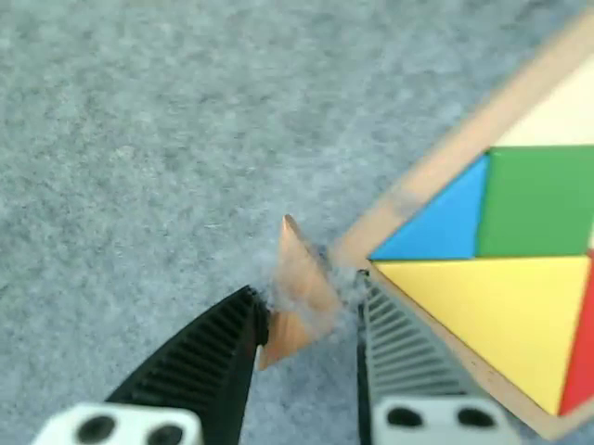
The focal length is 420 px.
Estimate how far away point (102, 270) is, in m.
0.157
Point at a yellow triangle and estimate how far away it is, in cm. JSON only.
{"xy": [512, 308], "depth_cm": 14.1}
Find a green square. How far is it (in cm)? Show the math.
Location: (539, 194)
Edges: (535, 147), (535, 255)
Apparent size = 255 - 147 = 108 px
Real size ≈ 3.4 cm
Distance from the camera = focal length * real size / apparent size = 420 * 3.4 / 108 = 13.2 cm
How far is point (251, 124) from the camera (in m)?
0.134
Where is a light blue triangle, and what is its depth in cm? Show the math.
Location: (440, 232)
Edges: (427, 206), (473, 257)
Apparent size = sqrt((473 - 427)^2 + (257 - 206)^2) = 69 px
Real size ≈ 2.3 cm
Distance from the camera = focal length * real size / apparent size = 420 * 2.3 / 69 = 14.0 cm
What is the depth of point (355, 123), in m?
0.132
